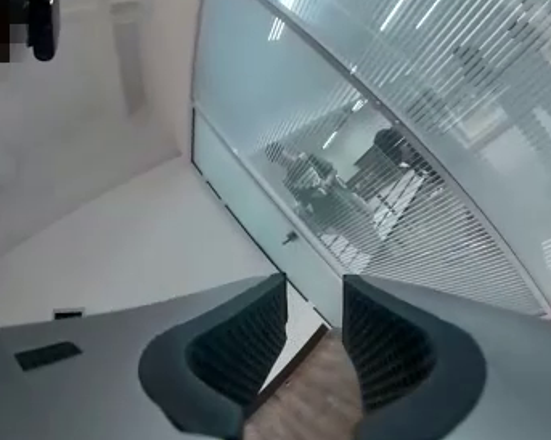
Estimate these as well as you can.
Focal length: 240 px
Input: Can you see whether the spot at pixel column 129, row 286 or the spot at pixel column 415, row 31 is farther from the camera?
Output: spot at pixel column 129, row 286
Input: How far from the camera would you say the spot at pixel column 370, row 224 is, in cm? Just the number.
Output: 95.9
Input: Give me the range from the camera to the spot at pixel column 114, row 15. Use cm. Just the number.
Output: 119.4
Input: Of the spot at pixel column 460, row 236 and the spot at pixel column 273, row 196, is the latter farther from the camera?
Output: yes
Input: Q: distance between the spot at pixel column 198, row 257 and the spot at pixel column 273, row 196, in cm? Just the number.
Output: 101.9
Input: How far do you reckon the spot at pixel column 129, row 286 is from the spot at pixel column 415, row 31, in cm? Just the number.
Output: 246.2
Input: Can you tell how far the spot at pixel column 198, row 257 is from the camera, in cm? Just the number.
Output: 204.6
